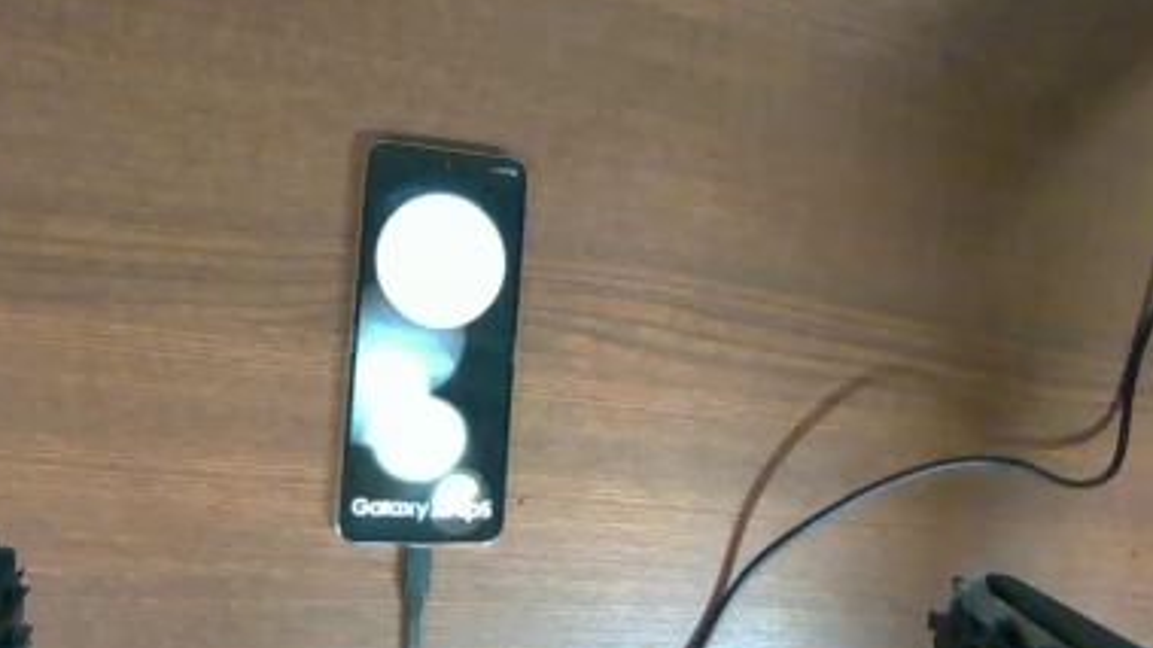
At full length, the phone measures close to 166mm.
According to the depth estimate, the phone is 420mm from the camera.
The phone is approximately 68mm in width.
